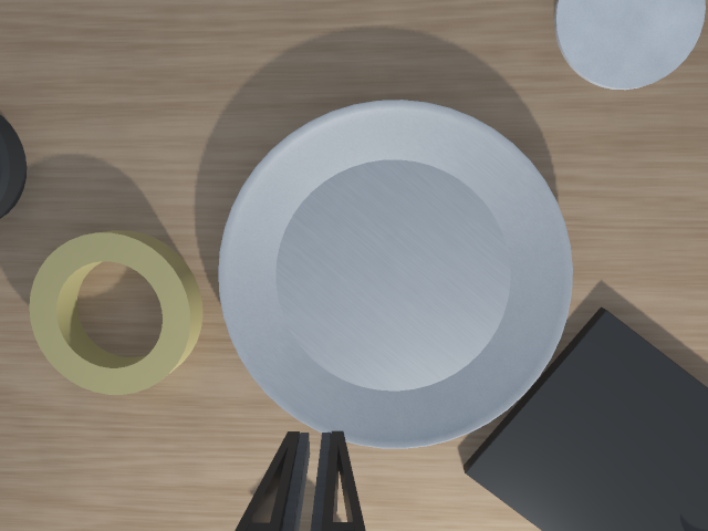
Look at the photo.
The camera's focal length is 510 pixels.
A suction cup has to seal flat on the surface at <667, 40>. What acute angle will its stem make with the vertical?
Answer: 0 degrees.
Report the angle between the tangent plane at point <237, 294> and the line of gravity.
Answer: 66 degrees.
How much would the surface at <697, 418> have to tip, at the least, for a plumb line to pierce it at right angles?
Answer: 0 degrees.
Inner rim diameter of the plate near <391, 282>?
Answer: 9 in.
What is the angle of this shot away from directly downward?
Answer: 9 degrees.
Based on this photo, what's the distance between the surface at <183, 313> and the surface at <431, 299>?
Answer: 7 in.
